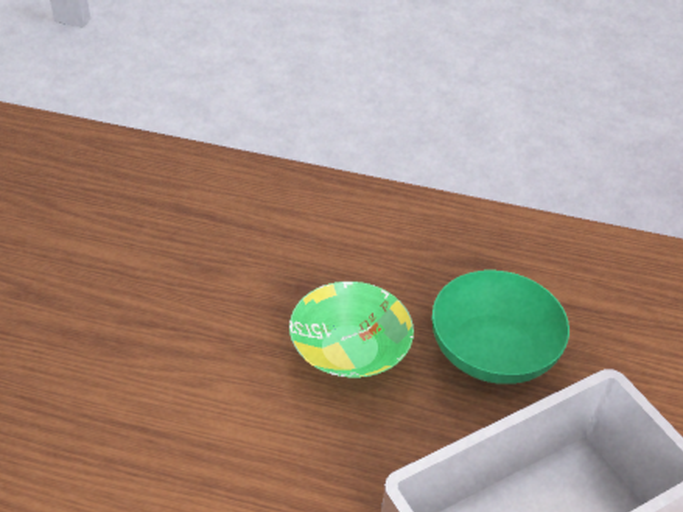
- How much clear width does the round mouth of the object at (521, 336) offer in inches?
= 4.0
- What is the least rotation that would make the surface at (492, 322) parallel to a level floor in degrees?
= 1
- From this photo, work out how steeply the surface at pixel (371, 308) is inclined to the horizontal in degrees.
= 44
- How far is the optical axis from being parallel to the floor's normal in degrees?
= 44
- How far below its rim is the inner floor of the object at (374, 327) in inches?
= 0.9
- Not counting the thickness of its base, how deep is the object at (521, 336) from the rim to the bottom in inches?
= 1.2
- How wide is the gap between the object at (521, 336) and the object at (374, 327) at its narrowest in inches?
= 0.6
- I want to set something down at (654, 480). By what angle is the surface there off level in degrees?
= 90
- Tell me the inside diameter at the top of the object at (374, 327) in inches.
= 3.7
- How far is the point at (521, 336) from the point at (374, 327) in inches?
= 4.6
